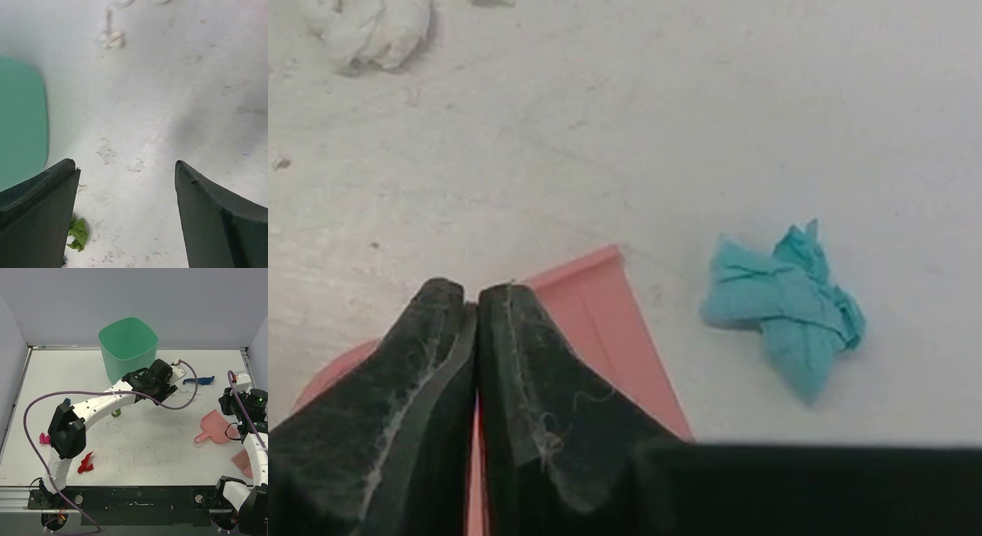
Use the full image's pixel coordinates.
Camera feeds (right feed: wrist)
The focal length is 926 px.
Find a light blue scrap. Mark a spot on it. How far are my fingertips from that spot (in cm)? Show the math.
Where the fingertips would meet: pixel (474, 305), depth ≈ 14.9 cm
Light blue scrap: pixel (785, 305), depth ≈ 28.9 cm
Forward = object depth - fingertip depth = 28.9 - 14.9 = 14.0 cm
Right of the fingertips ≈ 9.5 cm
Down from the fingertips ≈ 1.7 cm
Straight-line distance = sqrt(forward^2 + right^2 + down^2) = sqrt(14.0^2 + 9.5^2 + 1.7^2) = 17.0 cm
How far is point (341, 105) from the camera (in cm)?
32.1
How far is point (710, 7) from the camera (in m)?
0.33
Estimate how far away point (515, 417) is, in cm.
8.8
